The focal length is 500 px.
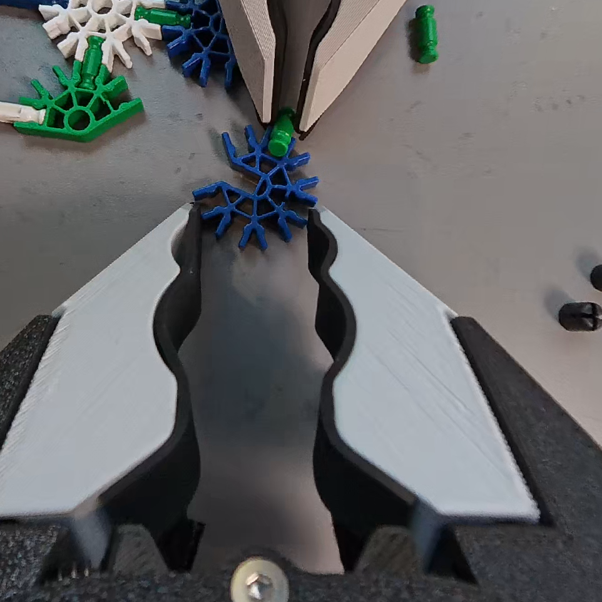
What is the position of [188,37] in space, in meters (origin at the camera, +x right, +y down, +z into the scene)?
(-0.036, -0.083, 0.149)

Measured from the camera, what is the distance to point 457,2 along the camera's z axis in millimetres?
168

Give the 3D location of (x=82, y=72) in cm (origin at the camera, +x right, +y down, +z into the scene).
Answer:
(-6.8, -7.0, 14.4)

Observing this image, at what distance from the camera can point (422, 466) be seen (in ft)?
0.236

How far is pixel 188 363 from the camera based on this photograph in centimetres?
15.0

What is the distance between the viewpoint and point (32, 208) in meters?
0.145

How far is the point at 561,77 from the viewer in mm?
172

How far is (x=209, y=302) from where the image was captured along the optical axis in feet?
0.497

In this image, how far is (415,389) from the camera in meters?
0.083

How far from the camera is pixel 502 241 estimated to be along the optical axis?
0.166 metres

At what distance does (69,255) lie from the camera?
0.146 meters
